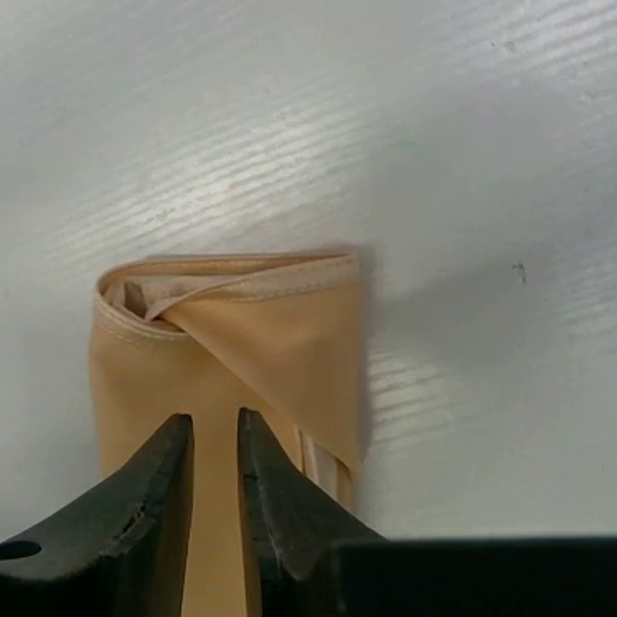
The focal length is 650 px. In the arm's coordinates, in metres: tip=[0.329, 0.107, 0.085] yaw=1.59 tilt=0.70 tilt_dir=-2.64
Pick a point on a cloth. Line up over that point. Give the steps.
Cloth: at (198, 337)
Spot straight below the gripper: (265, 380)
Error right in the picture ≈ -0.020 m
Error up in the picture ≈ 0.010 m
Picture right, in the arm's axes = (cos(yaw), sin(yaw)) = (cos(1.59), sin(1.59)) = (-0.019, 1.000)
Picture up, in the arm's axes = (-sin(yaw), cos(yaw)) = (-1.000, -0.019)
Move = error right · picture right + error up · picture up = -0.020 · (-0.019, 1.000) + 0.010 · (-1.000, -0.019) = (-0.010, -0.020) m
Goal = tip + move = (0.329, 0.107) + (-0.010, -0.020) = (0.319, 0.087) m
Length of the move = √((-0.010)² + (-0.020)²) = 0.022 m
Lined up before moving (within 0.02 m)? 0.022 ≥ 0.02, so no
